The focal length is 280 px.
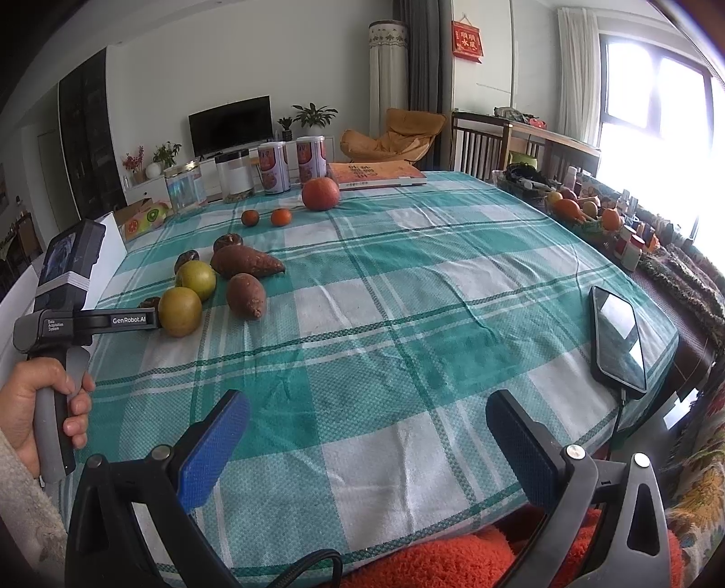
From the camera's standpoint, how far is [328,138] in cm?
259.5

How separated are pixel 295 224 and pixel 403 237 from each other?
0.18 m

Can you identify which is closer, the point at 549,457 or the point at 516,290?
the point at 549,457

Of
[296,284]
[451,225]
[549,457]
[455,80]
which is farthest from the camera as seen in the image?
[455,80]

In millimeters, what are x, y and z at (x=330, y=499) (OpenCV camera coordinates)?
(-20, 121, 132)

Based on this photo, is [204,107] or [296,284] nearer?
[296,284]

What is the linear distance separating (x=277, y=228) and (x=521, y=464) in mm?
440

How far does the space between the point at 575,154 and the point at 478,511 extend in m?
3.38

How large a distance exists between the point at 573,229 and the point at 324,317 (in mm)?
664

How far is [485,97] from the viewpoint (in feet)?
6.50

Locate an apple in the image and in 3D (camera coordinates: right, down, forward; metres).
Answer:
[179,311], at (-0.177, 0.014, 0.229)

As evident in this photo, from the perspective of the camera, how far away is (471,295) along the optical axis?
28.3 cm

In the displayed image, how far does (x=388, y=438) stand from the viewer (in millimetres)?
165

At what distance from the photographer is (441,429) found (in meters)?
0.17

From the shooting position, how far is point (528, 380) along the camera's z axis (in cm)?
19.3

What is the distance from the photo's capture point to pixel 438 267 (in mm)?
326

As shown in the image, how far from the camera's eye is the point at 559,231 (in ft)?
1.42

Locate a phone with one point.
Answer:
(619, 335)

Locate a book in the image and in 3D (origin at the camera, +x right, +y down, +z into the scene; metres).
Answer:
(376,175), at (0.031, -0.270, 0.595)

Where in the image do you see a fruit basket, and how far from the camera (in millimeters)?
(576, 208), 553 millimeters

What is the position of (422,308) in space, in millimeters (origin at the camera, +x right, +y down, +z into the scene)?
(58, 14, 268)
